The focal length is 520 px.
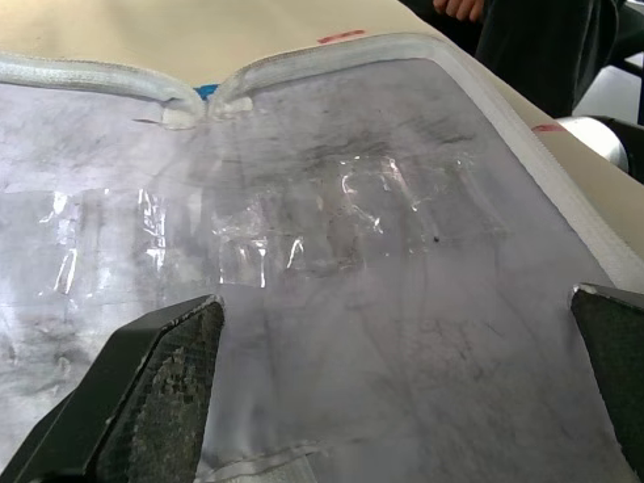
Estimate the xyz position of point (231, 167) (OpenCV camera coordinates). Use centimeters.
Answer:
(-2.4, -2.0, 13.8)

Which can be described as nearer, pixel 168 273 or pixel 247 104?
pixel 168 273

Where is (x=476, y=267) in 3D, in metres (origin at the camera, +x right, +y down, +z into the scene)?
(0.033, 0.005, 0.108)

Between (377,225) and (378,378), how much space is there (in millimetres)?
38

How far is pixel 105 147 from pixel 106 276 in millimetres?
50

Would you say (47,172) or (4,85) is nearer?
(47,172)

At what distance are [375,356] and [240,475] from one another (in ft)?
0.10

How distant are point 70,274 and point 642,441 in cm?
11.0

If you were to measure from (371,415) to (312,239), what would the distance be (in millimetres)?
43

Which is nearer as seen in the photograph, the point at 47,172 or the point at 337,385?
the point at 337,385

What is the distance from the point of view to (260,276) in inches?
4.42

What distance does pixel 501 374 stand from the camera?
92mm

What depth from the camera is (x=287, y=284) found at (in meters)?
0.11

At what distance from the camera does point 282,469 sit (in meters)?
0.08

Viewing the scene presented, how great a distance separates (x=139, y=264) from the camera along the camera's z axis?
116 mm

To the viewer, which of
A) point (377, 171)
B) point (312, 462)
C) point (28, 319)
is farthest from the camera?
point (377, 171)

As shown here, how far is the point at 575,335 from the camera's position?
96mm

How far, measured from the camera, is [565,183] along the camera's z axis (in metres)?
0.12

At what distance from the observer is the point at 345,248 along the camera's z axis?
0.12 meters

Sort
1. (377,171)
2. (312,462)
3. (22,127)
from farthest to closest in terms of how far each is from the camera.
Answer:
(22,127) → (377,171) → (312,462)

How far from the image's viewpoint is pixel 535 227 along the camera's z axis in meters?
0.11

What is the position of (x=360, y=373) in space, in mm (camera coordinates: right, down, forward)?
(7, 24, 94)

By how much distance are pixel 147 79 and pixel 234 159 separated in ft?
0.17
